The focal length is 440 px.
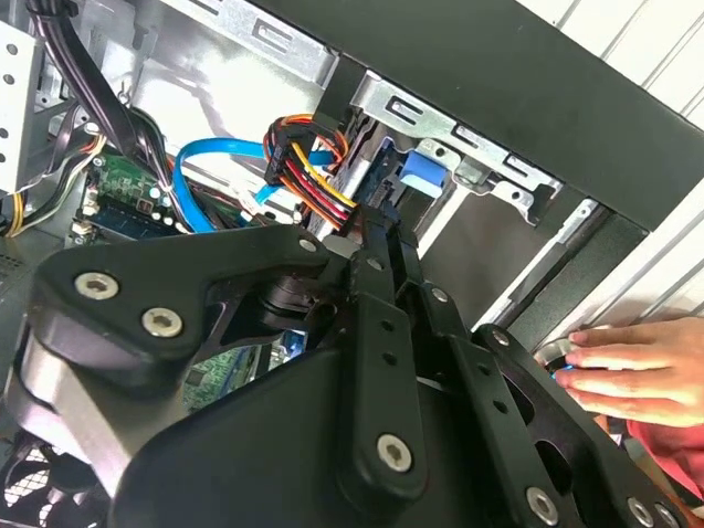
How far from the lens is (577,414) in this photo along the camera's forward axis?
9.9cm

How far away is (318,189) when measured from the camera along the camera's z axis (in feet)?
0.54

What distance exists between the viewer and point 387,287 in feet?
0.37

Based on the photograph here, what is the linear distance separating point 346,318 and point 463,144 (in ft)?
0.28

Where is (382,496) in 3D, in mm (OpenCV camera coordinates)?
(4, 31, 58)

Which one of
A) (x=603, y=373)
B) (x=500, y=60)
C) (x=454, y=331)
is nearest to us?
(x=454, y=331)

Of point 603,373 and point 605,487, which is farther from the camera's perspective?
point 603,373

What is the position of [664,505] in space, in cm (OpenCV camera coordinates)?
(5.9, 4.6, 8.2)

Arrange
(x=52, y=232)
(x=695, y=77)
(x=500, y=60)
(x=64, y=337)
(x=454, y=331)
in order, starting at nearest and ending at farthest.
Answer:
(x=64, y=337) < (x=454, y=331) < (x=500, y=60) < (x=695, y=77) < (x=52, y=232)

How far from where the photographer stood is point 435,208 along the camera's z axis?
0.18m

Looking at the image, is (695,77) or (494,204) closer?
(494,204)

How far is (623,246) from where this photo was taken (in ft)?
0.54

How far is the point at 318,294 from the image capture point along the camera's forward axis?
0.11 m

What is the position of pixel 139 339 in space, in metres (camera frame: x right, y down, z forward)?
(-0.032, 0.011, 0.065)

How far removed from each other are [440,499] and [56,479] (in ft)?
1.24

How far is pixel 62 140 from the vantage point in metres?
0.23

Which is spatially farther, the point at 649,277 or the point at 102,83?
the point at 649,277

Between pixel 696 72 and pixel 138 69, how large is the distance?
0.36m

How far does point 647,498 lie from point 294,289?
8.4 centimetres

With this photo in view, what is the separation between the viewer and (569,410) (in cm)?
9.9

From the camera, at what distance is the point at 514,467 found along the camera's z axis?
0.230 feet

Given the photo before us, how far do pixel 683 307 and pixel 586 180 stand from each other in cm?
34.7

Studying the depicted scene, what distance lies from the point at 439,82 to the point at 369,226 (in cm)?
5.0
